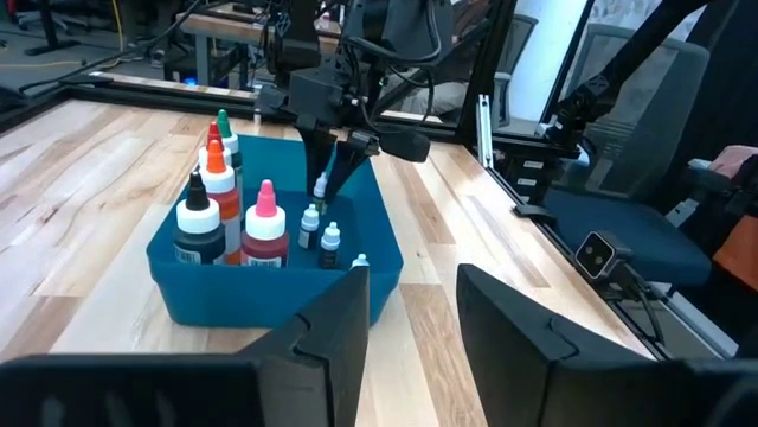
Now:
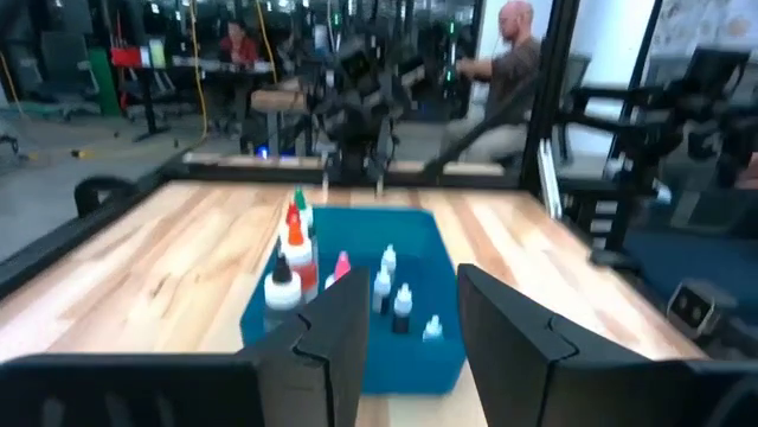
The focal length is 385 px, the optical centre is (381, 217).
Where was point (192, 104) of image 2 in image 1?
[104, 19]
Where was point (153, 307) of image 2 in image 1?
[44, 234]
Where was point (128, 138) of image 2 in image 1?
[20, 49]
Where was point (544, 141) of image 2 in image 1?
[483, 96]
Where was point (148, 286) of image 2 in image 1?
[39, 211]
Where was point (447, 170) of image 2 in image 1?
[386, 115]
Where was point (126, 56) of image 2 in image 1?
out of view
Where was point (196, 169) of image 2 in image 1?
[103, 85]
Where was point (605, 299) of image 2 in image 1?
[524, 247]
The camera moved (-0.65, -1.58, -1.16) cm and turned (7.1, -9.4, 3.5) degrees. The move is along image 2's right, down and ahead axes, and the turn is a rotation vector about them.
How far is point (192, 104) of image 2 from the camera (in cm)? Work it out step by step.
Match in image 1: (104, 19)
Lens distortion: small
Corrected for the turn = (104, 19) rotated by (-7.1, 9.4, -3.5) degrees = (192, 104)
Shift in x = 192 - 192 = 0 px, too small to triangulate
Depth ≈ 409.6 cm
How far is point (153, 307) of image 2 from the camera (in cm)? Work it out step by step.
Match in image 1: (44, 234)
Lens distortion: small
Corrected for the turn = (44, 234) rotated by (-7.1, 9.4, -3.5) degrees = (141, 294)
Shift in y = 294 - 307 = -13 px
Pixels from centre = 294 - 217 = 77 px
Depth = (focal length * move down - pixels from centre * move ahead) / shift = (385 * (-1.58) - 77 * (-1.16)) / (-13) = (-608.3 - (-89.32)) / (-13) = -518.98 / (-13) = 39.9 cm
